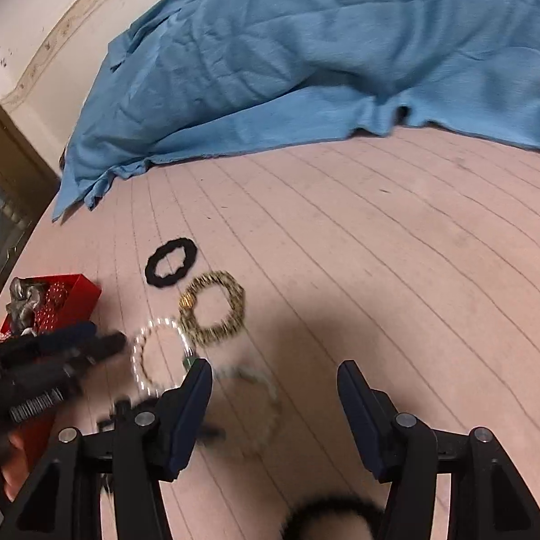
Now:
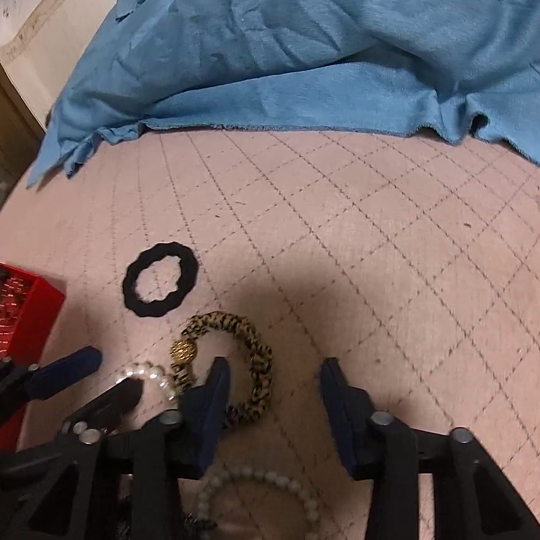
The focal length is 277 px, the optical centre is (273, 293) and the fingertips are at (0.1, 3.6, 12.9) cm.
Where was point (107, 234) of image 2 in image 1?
[130, 243]
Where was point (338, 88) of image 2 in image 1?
[294, 111]
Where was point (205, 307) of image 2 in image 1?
[202, 273]
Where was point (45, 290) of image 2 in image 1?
[85, 284]
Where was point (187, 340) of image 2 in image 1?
[190, 293]
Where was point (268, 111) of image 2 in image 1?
[243, 139]
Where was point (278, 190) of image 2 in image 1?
[250, 195]
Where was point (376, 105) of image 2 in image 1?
[325, 120]
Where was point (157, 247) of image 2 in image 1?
[168, 243]
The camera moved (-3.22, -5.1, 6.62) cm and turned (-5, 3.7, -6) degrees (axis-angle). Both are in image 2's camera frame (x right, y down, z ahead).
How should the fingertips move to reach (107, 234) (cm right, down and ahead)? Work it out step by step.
In image 1: (130, 243)
Lens distortion: noticeable, but triangulation still works here
With the camera's turn undone = (130, 243) rotated by (5, -3.7, 6) degrees = (111, 199)
Disparity in y = 199 - 234 = -35 px
Pixels from centre = 199 - 293 = -94 px
Depth = (focal length · move down - pixels from centre · move ahead) / disparity = (277 · (-5.1) - (-94) · 6.62) / (-35) = (-1412.7 - (-622.28)) / (-35) = -790.42 / (-35) = 22.6 cm
Right of the camera ≈ -15.9 cm
Down from the camera ≈ -5.6 cm
Offset = (right, down, depth) - fingertips = (-15.9, -5.6, 22.6) - (0.1, 3.6, 12.9) = (-16.0, -9.2, 9.7) cm
Between the fingers? no
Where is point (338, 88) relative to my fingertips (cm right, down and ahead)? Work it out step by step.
In image 1: (294, 111)
Lens distortion: too large to triangulate
Estimated depth ≈ 21.8 cm
Right of the camera ≈ 6.6 cm
Down from the camera ≈ -20.8 cm
Offset = (right, down, depth) - fingertips = (6.6, -20.8, 21.8) - (0.1, 3.6, 12.9) = (6.5, -24.4, 8.9) cm
Between the fingers? no
